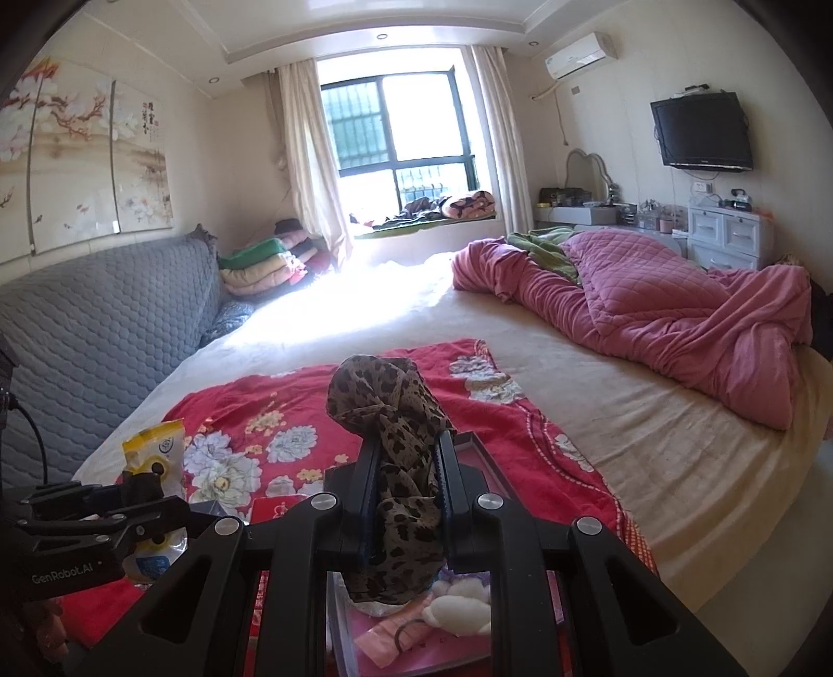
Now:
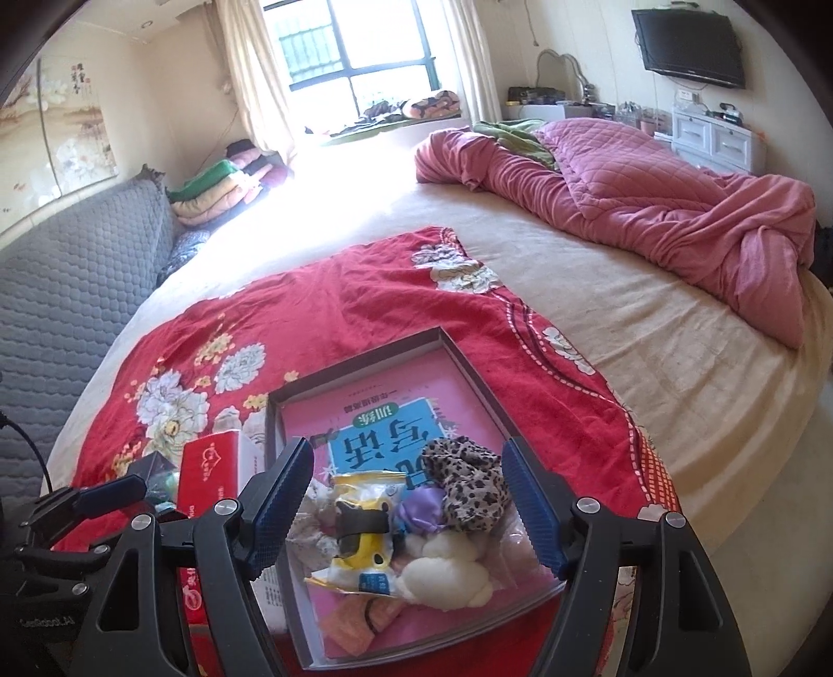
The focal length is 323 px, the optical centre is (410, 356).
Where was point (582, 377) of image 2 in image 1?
[583, 474]
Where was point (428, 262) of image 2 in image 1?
[463, 372]
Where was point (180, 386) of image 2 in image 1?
[230, 448]
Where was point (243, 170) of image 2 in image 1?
[291, 250]
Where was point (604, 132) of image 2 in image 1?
[623, 244]
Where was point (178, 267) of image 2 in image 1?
[223, 333]
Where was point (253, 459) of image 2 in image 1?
hidden
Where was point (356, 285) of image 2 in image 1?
hidden
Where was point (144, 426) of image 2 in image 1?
[191, 475]
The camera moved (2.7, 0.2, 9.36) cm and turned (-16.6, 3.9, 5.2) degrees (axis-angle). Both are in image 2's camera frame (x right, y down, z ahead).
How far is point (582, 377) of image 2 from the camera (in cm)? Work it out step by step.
In image 1: (583, 474)
Lens distortion: too large to triangulate
Depth by eye ~ 29.9 cm
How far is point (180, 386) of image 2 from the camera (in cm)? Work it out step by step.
In image 1: (230, 448)
Lens distortion: too large to triangulate
Depth by eye ~ 48.0 cm
